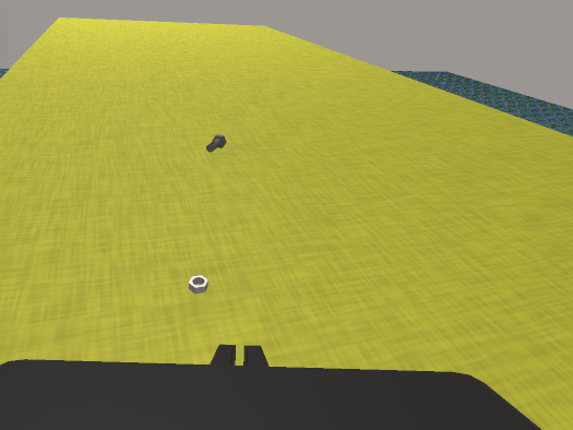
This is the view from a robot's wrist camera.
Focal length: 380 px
(1) How far off is the bolt seen at (216,143) from whoever took this picture? Answer in centimeters.
Solution: 38.0 cm
(2) Depth-wise, which is further back, the spot at (427,322) or the spot at (550,147)?
Solution: The spot at (550,147)
(3) Work out how far the nut seen at (198,281) is from the camera's viewpoint. Answer in centimeters.
Solution: 21.3 cm
